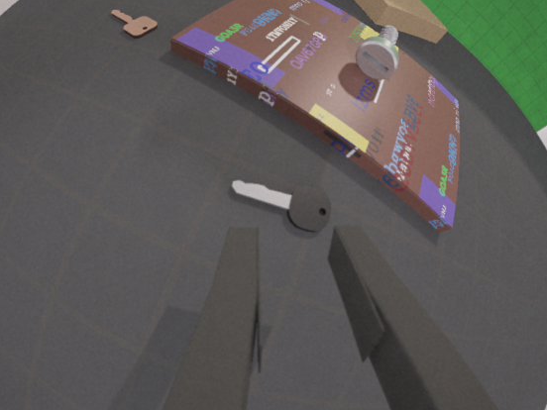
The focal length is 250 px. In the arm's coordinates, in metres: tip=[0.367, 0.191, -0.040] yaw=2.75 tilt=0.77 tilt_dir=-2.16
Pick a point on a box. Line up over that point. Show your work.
Box: at (394, 9)
Going straight down, the gripper lands at: (270, 252)
Offset right in the image ≈ 0.144 m
Offset up in the image ≈ 0.239 m
Image right, in the arm's axes = (cos(yaw), sin(yaw)) = (cos(2.75), sin(2.75)) = (-0.924, 0.382)
Image up, in the arm's axes = (-sin(yaw), cos(yaw)) = (-0.382, -0.924)
Move = offset right × image right + offset up × image up = 0.144 × (-0.924, 0.382) + 0.239 × (-0.382, -0.924) = (-0.224, -0.166) m
New position = tip + move = (0.367, 0.191) + (-0.224, -0.166) = (0.143, 0.025) m
Distance to move = √((-0.224)² + (-0.166)²) = 0.279 m
Lined up before the move (within 0.02 m)? 0.279 ≥ 0.02, so no
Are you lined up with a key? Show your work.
Key: at (294, 204)
Going straight down, the gripper lands at: (270, 252)
Offset right in the image ≈ 0.011 m
Offset up in the image ≈ 0.023 m
Image right, in the arm's axes = (cos(yaw), sin(yaw)) = (cos(2.75), sin(2.75)) = (-0.924, 0.382)
Image up, in the arm's axes = (-sin(yaw), cos(yaw)) = (-0.382, -0.924)
Move = offset right × image right + offset up × image up = 0.011 × (-0.924, 0.382) + 0.023 × (-0.382, -0.924) = (-0.019, -0.017) m
New position = tip + move = (0.367, 0.191) + (-0.019, -0.017) = (0.348, 0.174) m
Distance to move = √((-0.019)² + (-0.017)²) = 0.025 m
Lined up (within 0.02 m)? 0.025 ≥ 0.02, so no
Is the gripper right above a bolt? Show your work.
Bolt: at (379, 54)
Going straight down, the gripper lands at: (270, 252)
Offset right in the image ≈ 0.070 m
Offset up in the image ≈ 0.119 m
Image right, in the arm's axes = (cos(yaw), sin(yaw)) = (cos(2.75), sin(2.75)) = (-0.924, 0.382)
Image up, in the arm's axes = (-sin(yaw), cos(yaw)) = (-0.382, -0.924)
Move = offset right × image right + offset up × image up = 0.070 × (-0.924, 0.382) + 0.119 × (-0.382, -0.924) = (-0.110, -0.083) m
New position = tip + move = (0.367, 0.191) + (-0.110, -0.083) = (0.257, 0.108) m
Distance to move = √((-0.110)² + (-0.083)²) = 0.138 m
Lined up (within 0.02 m)? 0.138 ≥ 0.02, so no
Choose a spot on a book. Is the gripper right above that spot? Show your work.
Book: at (331, 90)
Going straight down, the gripper lands at: (270, 252)
Offset right in the image ≈ 0.038 m
Offset up in the image ≈ 0.095 m
Image right, in the arm's axes = (cos(yaw), sin(yaw)) = (cos(2.75), sin(2.75)) = (-0.924, 0.382)
Image up, in the arm's axes = (-sin(yaw), cos(yaw)) = (-0.382, -0.924)
Move = offset right × image right + offset up × image up = 0.038 × (-0.924, 0.382) + 0.095 × (-0.382, -0.924) = (-0.071, -0.073) m
New position = tip + move = (0.367, 0.191) + (-0.071, -0.073) = (0.296, 0.118) m
Distance to move = √((-0.071)² + (-0.073)²) = 0.102 m
Lined up (within 0.02 m)? 0.102 ≥ 0.02, so no
